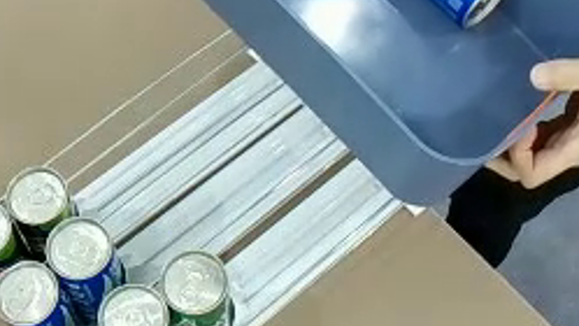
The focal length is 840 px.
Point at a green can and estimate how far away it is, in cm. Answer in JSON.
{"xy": [196, 282], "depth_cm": 62.2}
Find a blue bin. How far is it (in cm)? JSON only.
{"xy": [424, 96], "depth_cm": 62.7}
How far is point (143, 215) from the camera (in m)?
0.793
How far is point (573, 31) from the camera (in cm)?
59.5
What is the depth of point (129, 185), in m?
0.805
